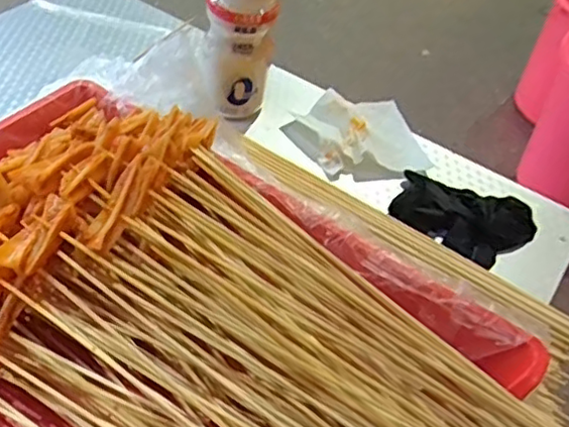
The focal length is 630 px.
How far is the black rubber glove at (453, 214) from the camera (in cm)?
51.3
